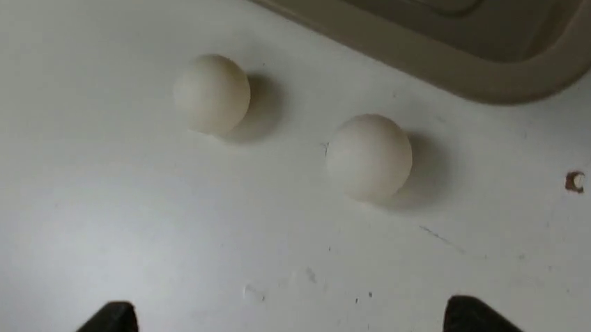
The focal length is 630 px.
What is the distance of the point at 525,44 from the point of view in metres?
0.32

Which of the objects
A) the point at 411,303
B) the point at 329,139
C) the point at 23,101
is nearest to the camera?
the point at 411,303

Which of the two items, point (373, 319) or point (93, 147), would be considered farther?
point (93, 147)

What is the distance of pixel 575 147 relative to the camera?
0.990 ft

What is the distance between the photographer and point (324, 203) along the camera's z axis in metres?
0.32

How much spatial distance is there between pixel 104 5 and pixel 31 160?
0.344ft

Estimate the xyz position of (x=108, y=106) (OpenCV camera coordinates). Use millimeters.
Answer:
(-109, -35, 365)

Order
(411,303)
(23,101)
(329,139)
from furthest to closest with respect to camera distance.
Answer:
(23,101), (329,139), (411,303)

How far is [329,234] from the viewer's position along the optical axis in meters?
0.31

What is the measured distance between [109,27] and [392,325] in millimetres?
240

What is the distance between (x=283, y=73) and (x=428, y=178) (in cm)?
9.7

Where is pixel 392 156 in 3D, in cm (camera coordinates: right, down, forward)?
(4.3, -0.4, 28.2)

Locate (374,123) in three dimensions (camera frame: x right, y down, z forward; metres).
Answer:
(0.036, -0.019, 0.288)

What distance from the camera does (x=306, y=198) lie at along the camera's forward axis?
0.32 m

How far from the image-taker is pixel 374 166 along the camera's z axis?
0.28 m

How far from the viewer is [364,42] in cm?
24.2

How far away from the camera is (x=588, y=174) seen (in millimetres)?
297

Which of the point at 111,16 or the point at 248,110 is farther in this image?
the point at 111,16

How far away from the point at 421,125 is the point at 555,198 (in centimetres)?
7.1

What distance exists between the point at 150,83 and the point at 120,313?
0.895ft

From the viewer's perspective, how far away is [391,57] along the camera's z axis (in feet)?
0.78

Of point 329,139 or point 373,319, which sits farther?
point 329,139

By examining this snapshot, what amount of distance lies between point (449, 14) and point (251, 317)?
7.24 inches
